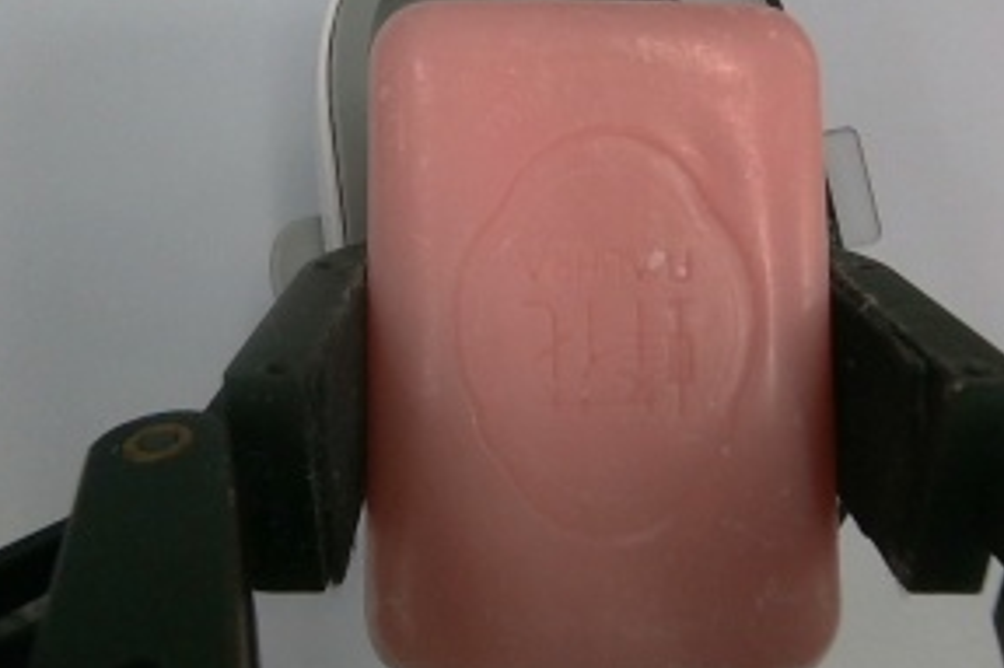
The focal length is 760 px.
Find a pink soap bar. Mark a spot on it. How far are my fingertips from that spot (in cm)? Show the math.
Where the fingertips would meet: pixel (587, 306), depth ≈ 11.2 cm
Pink soap bar: pixel (603, 498), depth ≈ 7.1 cm
Ahead = object depth − fingertip depth = 7.1 − 11.2 = -4.1 cm
Right of the fingertips ≈ -0.2 cm
Down from the fingertips ≈ 1.5 cm
Total distance = √(ahead² + right² + down²) = √((-4.1)² + (-0.2)² + 1.5²) = 4.4 cm
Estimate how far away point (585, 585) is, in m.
0.071
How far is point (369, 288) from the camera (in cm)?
8.0
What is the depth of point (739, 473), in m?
0.071
